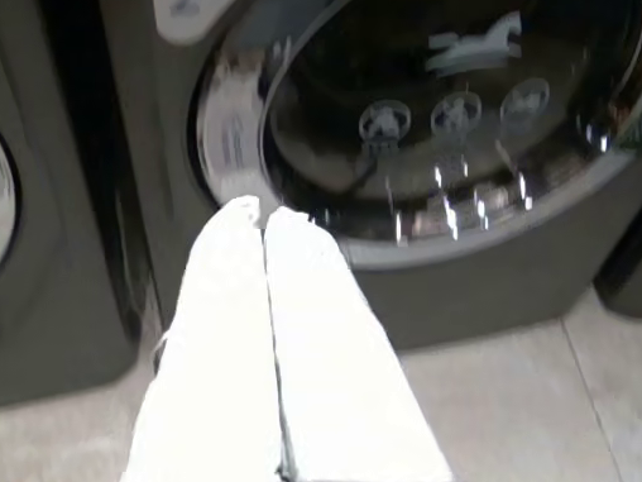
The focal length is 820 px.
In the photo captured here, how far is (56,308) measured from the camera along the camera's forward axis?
1050 mm

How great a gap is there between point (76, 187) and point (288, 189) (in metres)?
0.236

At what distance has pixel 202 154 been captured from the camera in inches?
33.28

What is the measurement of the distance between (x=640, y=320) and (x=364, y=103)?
0.776 meters

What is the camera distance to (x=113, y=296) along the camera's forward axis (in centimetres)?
109.8

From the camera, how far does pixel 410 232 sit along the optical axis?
1046mm

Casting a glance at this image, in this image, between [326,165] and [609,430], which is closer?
[326,165]

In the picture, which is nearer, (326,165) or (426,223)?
(326,165)

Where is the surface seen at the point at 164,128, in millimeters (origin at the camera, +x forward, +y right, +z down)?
(809, -155, -111)

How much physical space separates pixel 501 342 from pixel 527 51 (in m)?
0.636

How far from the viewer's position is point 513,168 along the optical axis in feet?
3.316

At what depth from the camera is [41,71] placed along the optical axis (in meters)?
0.747

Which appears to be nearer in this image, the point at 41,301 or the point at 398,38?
the point at 398,38

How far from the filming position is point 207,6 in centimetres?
69.5

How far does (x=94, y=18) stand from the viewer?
2.496 ft

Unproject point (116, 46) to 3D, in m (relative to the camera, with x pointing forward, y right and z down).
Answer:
(0.734, -0.184, -0.175)

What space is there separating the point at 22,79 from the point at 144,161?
0.546ft
